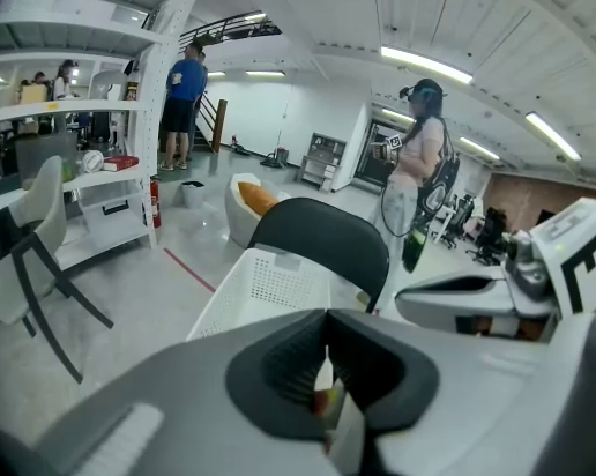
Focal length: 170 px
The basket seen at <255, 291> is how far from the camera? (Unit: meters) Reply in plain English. Estimated at 0.589 m.
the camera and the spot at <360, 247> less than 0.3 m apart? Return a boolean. False
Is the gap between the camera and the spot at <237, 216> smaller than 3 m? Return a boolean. True
